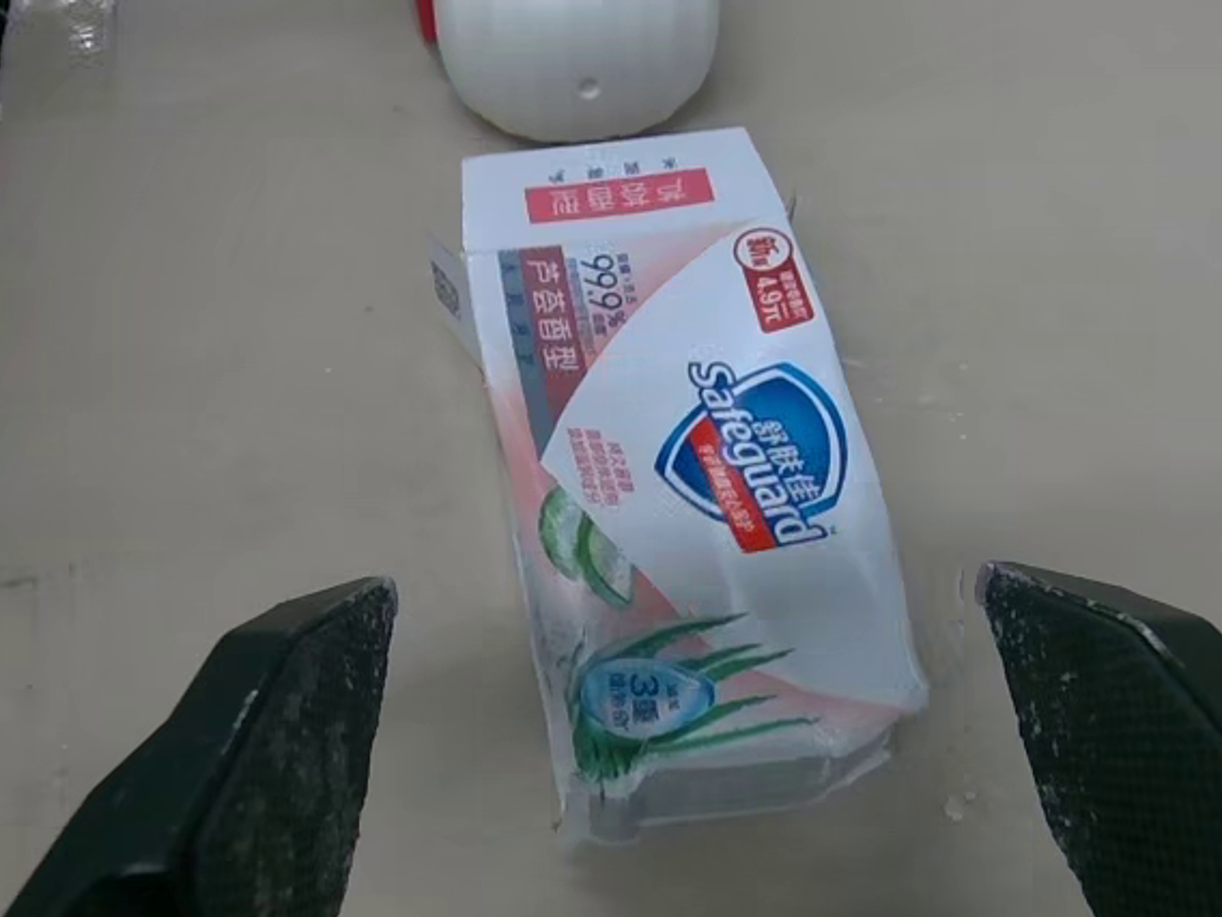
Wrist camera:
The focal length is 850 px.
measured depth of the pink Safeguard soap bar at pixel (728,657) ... 4.6 inches.
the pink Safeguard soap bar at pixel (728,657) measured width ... 2.1 inches.
